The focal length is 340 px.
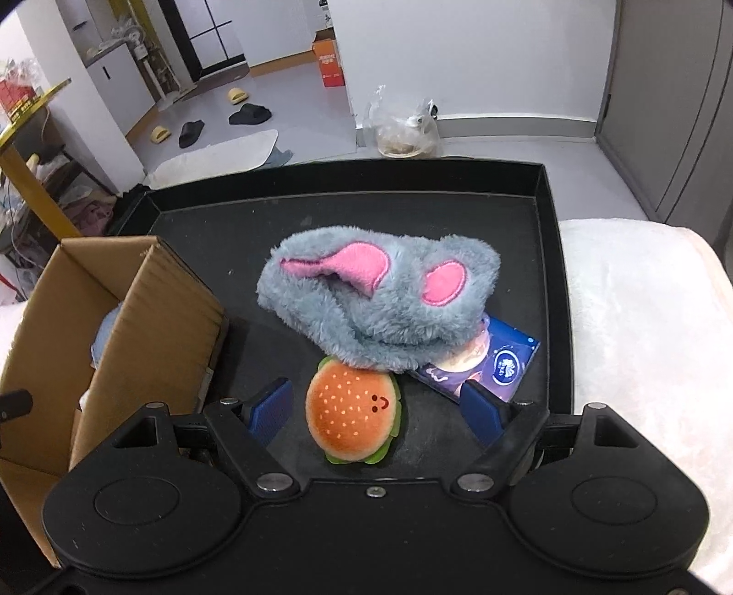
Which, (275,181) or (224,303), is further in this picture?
(275,181)

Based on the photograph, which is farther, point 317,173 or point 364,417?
point 317,173

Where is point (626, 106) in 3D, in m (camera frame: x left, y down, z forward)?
(-0.809, -0.629, 0.744)

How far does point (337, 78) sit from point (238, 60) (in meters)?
1.427

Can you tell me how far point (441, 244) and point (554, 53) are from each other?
1091 mm

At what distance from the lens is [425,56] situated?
2.696 feet

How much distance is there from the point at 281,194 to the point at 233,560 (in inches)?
11.53

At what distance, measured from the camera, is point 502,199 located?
0.242 metres

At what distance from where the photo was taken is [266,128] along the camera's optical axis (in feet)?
4.273

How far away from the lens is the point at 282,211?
0.925 feet

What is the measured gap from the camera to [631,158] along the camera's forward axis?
806 mm

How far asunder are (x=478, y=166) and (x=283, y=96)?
1661 millimetres

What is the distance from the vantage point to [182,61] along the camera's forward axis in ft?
6.321

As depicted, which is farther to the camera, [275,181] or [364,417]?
[275,181]

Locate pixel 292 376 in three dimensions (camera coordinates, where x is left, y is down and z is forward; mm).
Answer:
(52, 48, 208)

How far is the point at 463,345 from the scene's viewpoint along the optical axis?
0.174m

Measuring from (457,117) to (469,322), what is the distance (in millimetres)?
1068

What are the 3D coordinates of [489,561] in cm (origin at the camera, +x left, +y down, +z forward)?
(-1.7, 3.8, 3.7)

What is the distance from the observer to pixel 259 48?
1.649 m

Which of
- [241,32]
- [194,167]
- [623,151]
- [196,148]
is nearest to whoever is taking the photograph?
[623,151]

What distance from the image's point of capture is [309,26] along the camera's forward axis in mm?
1547

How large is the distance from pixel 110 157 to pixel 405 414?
1.658 m

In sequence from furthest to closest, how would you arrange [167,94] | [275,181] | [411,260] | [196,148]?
1. [167,94]
2. [196,148]
3. [275,181]
4. [411,260]
